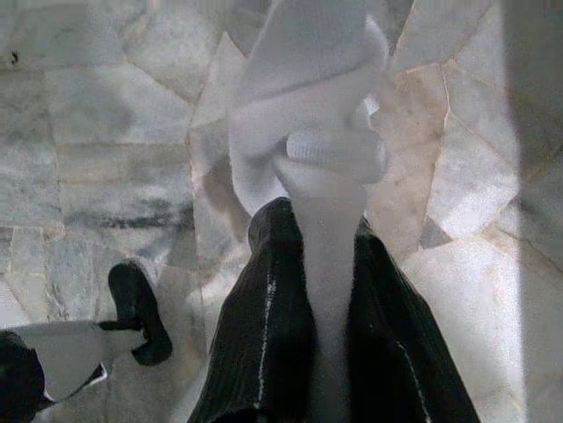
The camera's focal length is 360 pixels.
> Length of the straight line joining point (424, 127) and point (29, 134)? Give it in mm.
763 millimetres
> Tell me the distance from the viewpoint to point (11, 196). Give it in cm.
71 centimetres
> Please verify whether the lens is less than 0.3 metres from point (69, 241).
no
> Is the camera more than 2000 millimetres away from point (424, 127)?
no
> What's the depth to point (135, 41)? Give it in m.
0.70 metres
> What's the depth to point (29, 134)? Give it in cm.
71 centimetres
